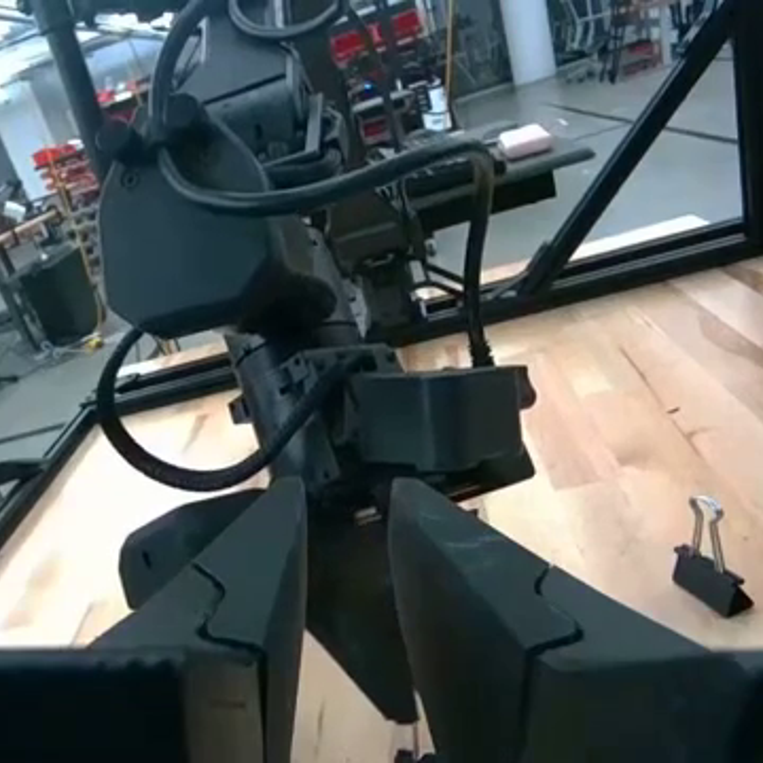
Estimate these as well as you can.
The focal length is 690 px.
How far forward must the end effector still travel before its fingertips draw level with the black metal binder clip at pixel (700, 575)? A rough figure will do.
18 centimeters
Is the black metal binder clip at pixel (700, 575) further left than the gripper is?
No
Per the end effector's camera, does it need to go up or down to point at the black metal binder clip at pixel (700, 575)?
Down
